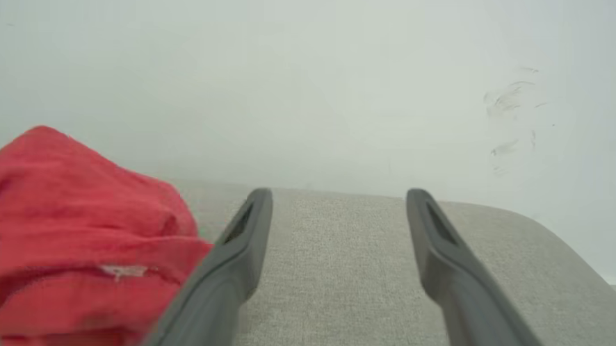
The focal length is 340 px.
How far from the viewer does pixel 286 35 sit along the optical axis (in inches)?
21.67

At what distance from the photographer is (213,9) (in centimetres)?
54.2

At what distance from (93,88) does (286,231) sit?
47.4 cm

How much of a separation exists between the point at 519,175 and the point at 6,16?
0.937m

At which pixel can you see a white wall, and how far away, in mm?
(336, 37), 546 mm

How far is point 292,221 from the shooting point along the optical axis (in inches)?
14.58

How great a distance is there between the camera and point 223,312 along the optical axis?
7.5 cm

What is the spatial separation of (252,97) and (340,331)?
0.443 m

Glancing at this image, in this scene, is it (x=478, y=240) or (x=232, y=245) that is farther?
(x=478, y=240)

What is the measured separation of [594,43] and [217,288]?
2.346ft

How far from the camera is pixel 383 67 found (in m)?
0.560

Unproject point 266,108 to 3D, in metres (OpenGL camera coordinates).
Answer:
(-0.071, 0.113, -0.599)

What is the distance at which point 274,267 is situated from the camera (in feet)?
0.978

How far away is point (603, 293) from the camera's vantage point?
1.011 ft

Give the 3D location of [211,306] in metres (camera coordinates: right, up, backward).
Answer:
(-0.021, -0.029, -0.074)

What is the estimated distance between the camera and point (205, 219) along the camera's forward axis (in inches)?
14.07

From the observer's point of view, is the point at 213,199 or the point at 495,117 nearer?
the point at 213,199

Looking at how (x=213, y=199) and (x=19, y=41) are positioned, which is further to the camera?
(x=19, y=41)
